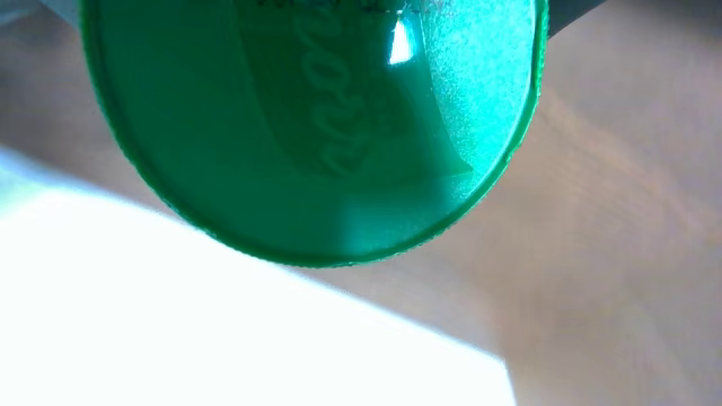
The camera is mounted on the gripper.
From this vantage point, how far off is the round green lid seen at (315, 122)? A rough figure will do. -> Roughly 56 mm from the viewpoint.
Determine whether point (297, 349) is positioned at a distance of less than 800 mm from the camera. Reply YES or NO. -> YES.
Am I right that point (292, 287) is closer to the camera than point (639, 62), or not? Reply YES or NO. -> NO.
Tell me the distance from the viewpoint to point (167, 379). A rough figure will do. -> I'd estimate 339 mm.
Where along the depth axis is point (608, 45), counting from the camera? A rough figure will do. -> 302 mm from the camera.
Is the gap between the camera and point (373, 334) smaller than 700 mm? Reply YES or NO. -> YES.
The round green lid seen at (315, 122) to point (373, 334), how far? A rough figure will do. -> I get 485 mm.
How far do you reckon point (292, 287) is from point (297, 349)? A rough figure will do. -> Looks like 87 mm.
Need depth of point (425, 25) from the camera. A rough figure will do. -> About 53 mm.
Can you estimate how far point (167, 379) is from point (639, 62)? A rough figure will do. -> Roughly 505 mm in a straight line.
